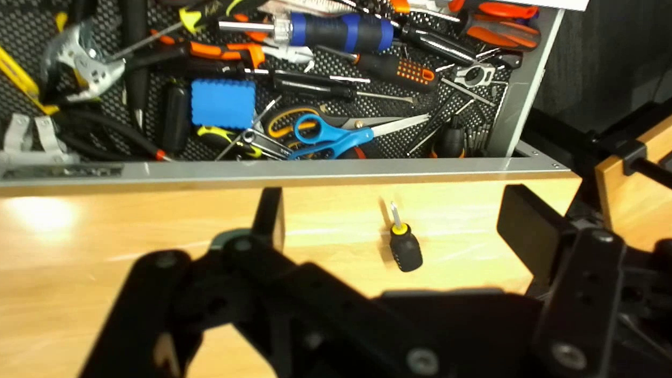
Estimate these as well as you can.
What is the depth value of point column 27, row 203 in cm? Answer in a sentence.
Point column 27, row 203 appears at a camera distance of 36.7 centimetres.
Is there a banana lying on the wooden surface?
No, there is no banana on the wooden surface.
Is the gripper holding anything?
No, the gripper is open and doesn't appear to be holding anything.
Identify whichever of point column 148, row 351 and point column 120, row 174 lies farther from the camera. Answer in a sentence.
Between point column 148, row 351 and point column 120, row 174, the greater distance from the camera belongs to point column 120, row 174.
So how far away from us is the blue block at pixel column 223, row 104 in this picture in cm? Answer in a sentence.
The distance from the camera to the blue block at pixel column 223, row 104 is 44.1 centimetres.
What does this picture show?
A black robot gripper is above a light wooden surface with a small black and yellow screwdriver on it, next to an open drawer full of hand tools.
